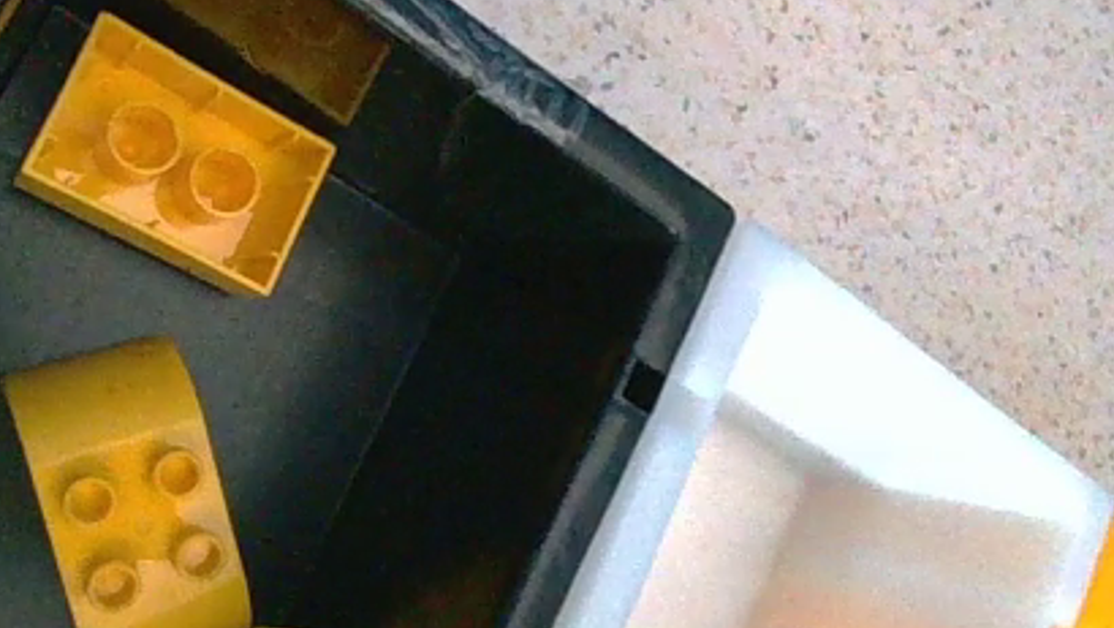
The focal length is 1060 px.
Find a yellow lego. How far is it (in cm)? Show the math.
Pixel: (110, 422)
Edges: (49, 533), (218, 483)
Size in the image = √((218 - 49)² + (533 - 483)²) = 176 px
Actual size ≈ 2.8 cm
Distance from the camera = focal length × actual size / size in the image = 1060 × 2.8 / 176 = 16.9 cm
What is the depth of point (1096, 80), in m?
0.34
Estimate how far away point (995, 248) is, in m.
0.32
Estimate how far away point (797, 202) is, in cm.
28.4
